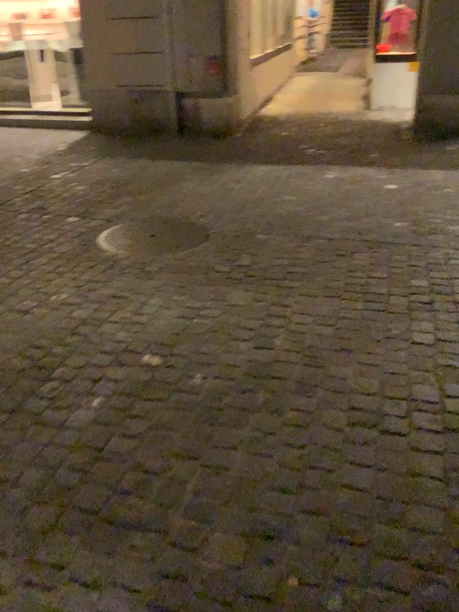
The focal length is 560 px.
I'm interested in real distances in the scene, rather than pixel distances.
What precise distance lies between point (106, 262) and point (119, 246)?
27cm

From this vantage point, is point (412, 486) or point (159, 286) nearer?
point (412, 486)

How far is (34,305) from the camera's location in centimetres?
278

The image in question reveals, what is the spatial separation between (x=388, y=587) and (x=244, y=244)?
7.89 ft

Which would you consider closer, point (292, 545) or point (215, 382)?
point (292, 545)

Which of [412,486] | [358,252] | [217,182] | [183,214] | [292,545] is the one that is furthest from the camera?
[217,182]

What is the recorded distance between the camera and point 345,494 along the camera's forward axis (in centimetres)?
167

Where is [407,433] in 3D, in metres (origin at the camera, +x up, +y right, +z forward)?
(-0.42, 0.59, 1.89)

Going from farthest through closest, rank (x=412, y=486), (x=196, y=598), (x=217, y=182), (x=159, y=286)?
1. (x=217, y=182)
2. (x=159, y=286)
3. (x=412, y=486)
4. (x=196, y=598)

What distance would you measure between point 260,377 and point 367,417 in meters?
0.43

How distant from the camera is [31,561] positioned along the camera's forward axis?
1488mm

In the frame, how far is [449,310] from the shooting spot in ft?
8.70

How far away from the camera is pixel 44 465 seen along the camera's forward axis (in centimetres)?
179

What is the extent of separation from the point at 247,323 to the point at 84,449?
0.98m

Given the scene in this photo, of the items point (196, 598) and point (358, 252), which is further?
point (358, 252)

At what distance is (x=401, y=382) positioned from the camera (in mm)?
2142

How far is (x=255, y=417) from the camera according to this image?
1977mm

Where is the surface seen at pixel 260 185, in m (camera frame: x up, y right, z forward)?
(1.02, 0.26, 4.77)

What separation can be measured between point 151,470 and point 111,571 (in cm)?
35

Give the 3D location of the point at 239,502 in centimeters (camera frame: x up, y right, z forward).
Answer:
(-56, 3, 165)

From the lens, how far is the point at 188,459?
1797mm

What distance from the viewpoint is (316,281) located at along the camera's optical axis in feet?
9.80

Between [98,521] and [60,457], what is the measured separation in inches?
12.1
